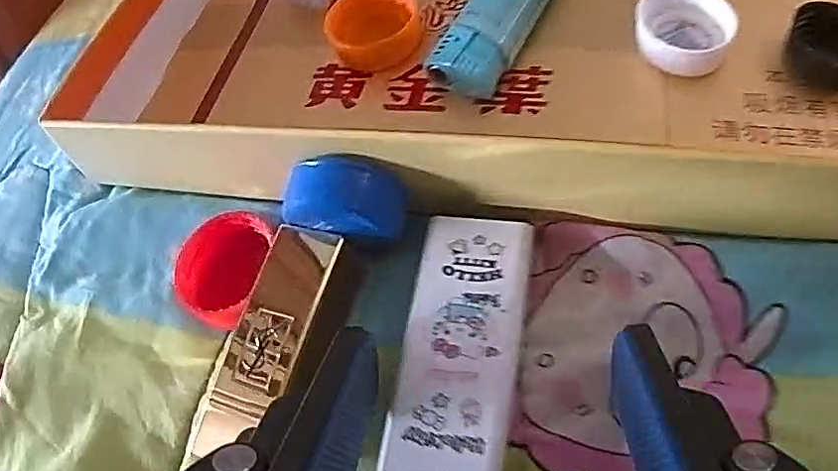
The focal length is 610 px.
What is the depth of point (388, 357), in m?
0.134
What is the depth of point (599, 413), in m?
0.123
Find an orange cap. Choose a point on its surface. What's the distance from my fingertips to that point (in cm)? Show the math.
Where the fingertips would meet: at (504, 350), depth ~ 12.9 cm
Orange cap: at (375, 29), depth ~ 19.5 cm
Forward = object depth - fingertip depth = 19.5 - 12.9 = 6.6 cm
Right of the fingertips ~ -4.2 cm
Down from the fingertips ~ -8.7 cm
Total distance = sqrt(forward**2 + right**2 + down**2) = sqrt(6.6**2 + (-4.2)**2 + (-8.7)**2) = 11.7 cm
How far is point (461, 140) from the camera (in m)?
0.128
